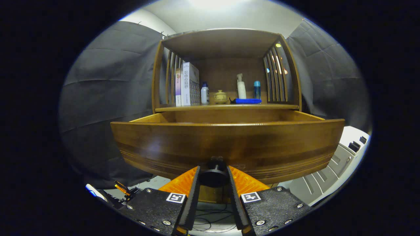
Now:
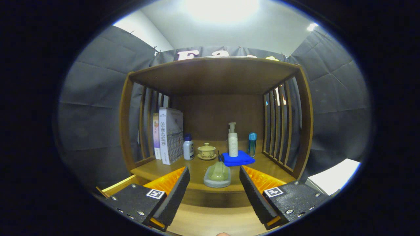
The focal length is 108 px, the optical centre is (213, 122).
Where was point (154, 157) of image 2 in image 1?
[174, 104]
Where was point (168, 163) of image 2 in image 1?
[188, 104]
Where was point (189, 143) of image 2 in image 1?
[206, 88]
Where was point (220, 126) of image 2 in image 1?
[230, 81]
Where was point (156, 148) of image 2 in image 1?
[177, 95]
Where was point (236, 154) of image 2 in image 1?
[245, 97]
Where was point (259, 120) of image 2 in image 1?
[262, 76]
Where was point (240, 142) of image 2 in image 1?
[247, 91]
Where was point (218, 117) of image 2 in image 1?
[228, 74]
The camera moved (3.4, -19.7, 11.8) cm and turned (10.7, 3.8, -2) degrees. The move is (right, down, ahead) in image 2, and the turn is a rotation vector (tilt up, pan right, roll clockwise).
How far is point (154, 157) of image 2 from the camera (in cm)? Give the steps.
In image 1: (174, 104)
Lens distortion: too large to triangulate
Estimated depth: about 40.7 cm
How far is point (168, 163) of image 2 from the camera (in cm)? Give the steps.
In image 1: (188, 104)
Lens distortion: too large to triangulate
Estimated depth: about 36.5 cm
